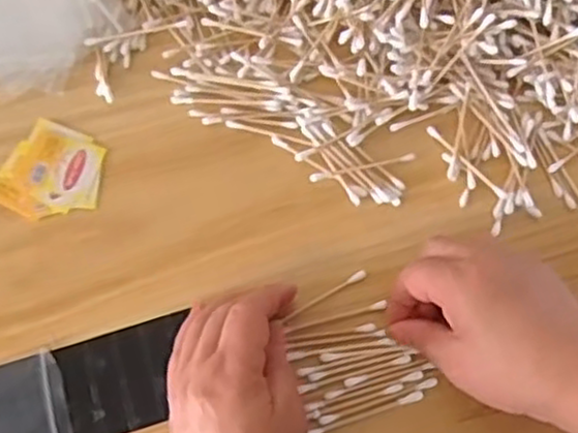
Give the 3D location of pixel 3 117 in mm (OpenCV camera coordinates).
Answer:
(-187, -65, 495)

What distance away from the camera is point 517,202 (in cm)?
46.8

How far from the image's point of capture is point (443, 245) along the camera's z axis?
42.4cm

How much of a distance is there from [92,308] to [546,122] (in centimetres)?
31.4

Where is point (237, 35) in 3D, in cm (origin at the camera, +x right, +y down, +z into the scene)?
(-3.5, -12.2, 51.0)

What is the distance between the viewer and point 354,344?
0.44 m

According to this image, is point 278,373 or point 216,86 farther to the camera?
point 216,86

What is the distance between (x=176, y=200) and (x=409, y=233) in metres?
0.15

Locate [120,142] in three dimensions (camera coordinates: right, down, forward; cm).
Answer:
(-11.0, -4.8, 49.2)

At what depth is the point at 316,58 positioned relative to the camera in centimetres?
49.9

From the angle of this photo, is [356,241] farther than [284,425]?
Yes

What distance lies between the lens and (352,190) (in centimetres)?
47.6

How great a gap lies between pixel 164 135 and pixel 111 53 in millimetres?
71

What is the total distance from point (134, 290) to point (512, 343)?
0.23 meters

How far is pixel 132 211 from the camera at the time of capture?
478 millimetres

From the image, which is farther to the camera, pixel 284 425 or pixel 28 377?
pixel 28 377

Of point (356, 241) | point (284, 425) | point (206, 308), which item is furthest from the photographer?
point (356, 241)

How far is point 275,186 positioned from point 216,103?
0.07m

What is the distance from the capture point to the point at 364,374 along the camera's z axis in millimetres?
437

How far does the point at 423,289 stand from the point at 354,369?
0.07m

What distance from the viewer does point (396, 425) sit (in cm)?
42.6

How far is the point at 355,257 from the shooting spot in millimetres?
463

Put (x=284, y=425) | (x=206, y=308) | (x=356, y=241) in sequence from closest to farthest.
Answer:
(x=284, y=425) → (x=206, y=308) → (x=356, y=241)
